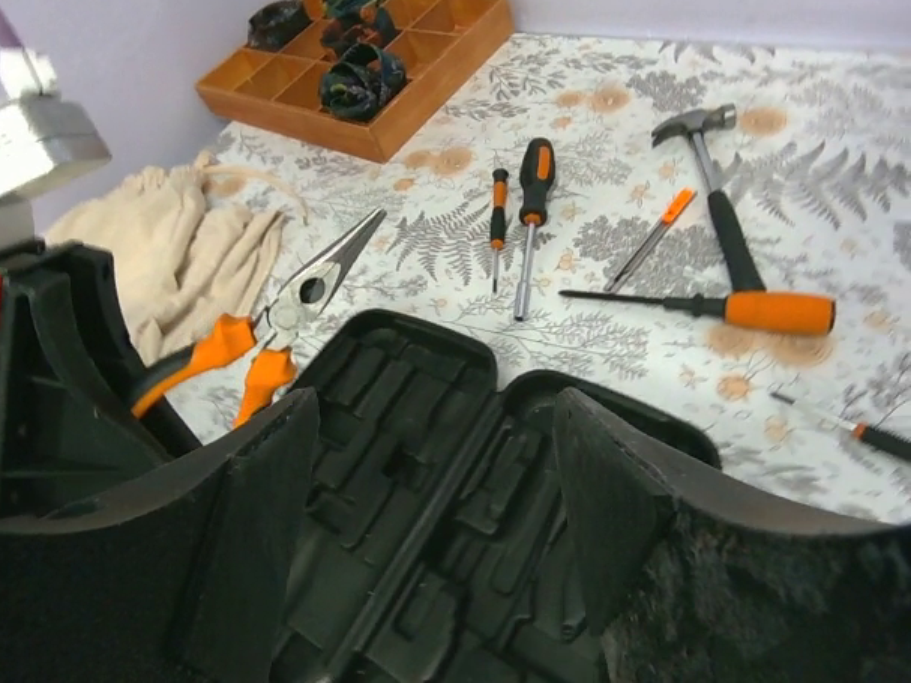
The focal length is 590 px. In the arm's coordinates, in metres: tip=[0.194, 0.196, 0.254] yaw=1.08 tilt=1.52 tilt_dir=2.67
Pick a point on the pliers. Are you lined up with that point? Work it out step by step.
Pliers: pixel (312, 285)
Going straight down, the gripper lands at: (552, 607)
Gap right in the image ≈ -0.062 m
Gap up in the image ≈ 0.084 m
Image right, in the arm's axes = (cos(yaw), sin(yaw)) = (cos(1.08), sin(1.08)) = (0.471, 0.882)
Image up, in the arm's axes = (-sin(yaw), cos(yaw)) = (-0.882, 0.471)
Move = gap right · image right + gap up · image up = -0.062 · (0.471, 0.882) + 0.084 · (-0.882, 0.471) = (-0.103, -0.015) m
New position = tip + move = (0.194, 0.196) + (-0.103, -0.015) = (0.091, 0.181) m
Distance to move = √((-0.103)² + (-0.015)²) = 0.104 m
Lined up (within 0.02 m)? 0.104 ≥ 0.02, so no
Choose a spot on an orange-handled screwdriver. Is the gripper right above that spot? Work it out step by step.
Orange-handled screwdriver: pixel (793, 314)
Going straight down, the gripper lands at: (552, 607)
Gap right in the image ≈ 0.178 m
Gap up in the image ≈ 0.164 m
Image right, in the arm's axes = (cos(yaw), sin(yaw)) = (cos(1.08), sin(1.08)) = (0.471, 0.882)
Image up, in the arm's axes = (-sin(yaw), cos(yaw)) = (-0.882, 0.471)
Move = gap right · image right + gap up · image up = 0.178 · (0.471, 0.882) + 0.164 · (-0.882, 0.471) = (-0.061, 0.234) m
New position = tip + move = (0.194, 0.196) + (-0.061, 0.234) = (0.133, 0.430) m
Distance to move = √((-0.061)² + 0.234²) = 0.242 m
Lined up (within 0.02 m)? 0.242 ≥ 0.02, so no
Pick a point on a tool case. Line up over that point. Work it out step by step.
Tool case: pixel (435, 574)
Going straight down, the gripper lands at: (552, 607)
Gap right in the image ≈ -0.066 m
Gap up in the image ≈ 0.020 m
Image right, in the arm's axes = (cos(yaw), sin(yaw)) = (cos(1.08), sin(1.08)) = (0.471, 0.882)
Image up, in the arm's axes = (-sin(yaw), cos(yaw)) = (-0.882, 0.471)
Move = gap right · image right + gap up · image up = -0.066 · (0.471, 0.882) + 0.020 · (-0.882, 0.471) = (-0.049, -0.049) m
New position = tip + move = (0.194, 0.196) + (-0.049, -0.049) = (0.145, 0.147) m
Distance to move = √((-0.049)² + (-0.049)²) = 0.069 m
Lined up before moving (within 0.02 m)? 0.069 ≥ 0.02, so no
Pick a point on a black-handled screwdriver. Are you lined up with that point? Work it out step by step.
Black-handled screwdriver: pixel (539, 168)
Going straight down, the gripper lands at: (552, 607)
Gap right in the image ≈ 0.031 m, ignoring height (the point only appears left of the landing spot because of the viewpoint)
Gap up in the image ≈ 0.357 m
Image right, in the arm's axes = (cos(yaw), sin(yaw)) = (cos(1.08), sin(1.08)) = (0.471, 0.882)
Image up, in the arm's axes = (-sin(yaw), cos(yaw)) = (-0.882, 0.471)
Move = gap right · image right + gap up · image up = 0.031 · (0.471, 0.882) + 0.357 · (-0.882, 0.471) = (-0.300, 0.195) m
New position = tip + move = (0.194, 0.196) + (-0.300, 0.195) = (-0.106, 0.391) m
Distance to move = √((-0.300)² + 0.195²) = 0.358 m
Lined up (within 0.02 m)? 0.358 ≥ 0.02, so no
